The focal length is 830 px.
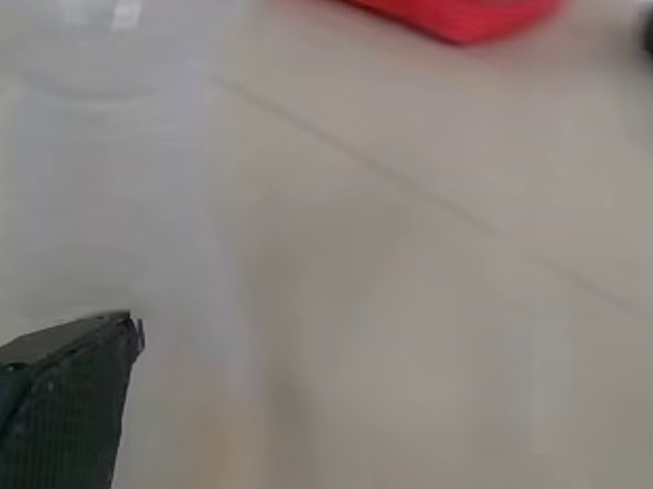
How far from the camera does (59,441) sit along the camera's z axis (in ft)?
0.251

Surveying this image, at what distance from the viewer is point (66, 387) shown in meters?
0.079

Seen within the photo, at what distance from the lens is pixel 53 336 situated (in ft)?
0.289

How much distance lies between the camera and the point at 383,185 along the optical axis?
0.404 meters

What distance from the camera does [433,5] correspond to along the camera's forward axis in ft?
1.841
